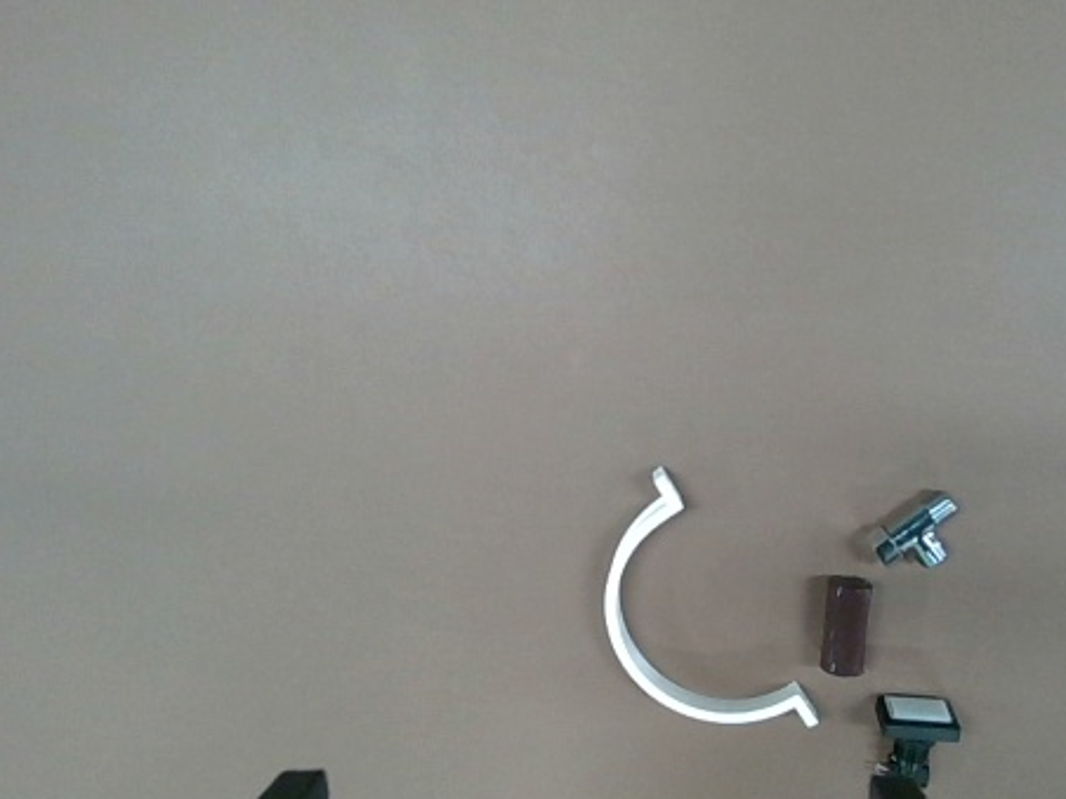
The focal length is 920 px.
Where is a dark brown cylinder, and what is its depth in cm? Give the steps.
Pixel: (845, 625)
Edges: (842, 675), (849, 579)
Apparent size = sqrt((849 - 842)**2 + (675 - 579)**2) = 96 px
Actual size ~ 6.5 cm
Distance from the camera = focal length * actual size / apparent size = 920 * 6.5 / 96 = 62.3 cm
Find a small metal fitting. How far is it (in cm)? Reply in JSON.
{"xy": [913, 536], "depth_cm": 58.6}
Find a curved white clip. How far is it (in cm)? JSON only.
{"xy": [661, 689], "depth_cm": 61.6}
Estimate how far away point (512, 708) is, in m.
0.64
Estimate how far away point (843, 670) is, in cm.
60.0
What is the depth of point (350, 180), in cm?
57.7
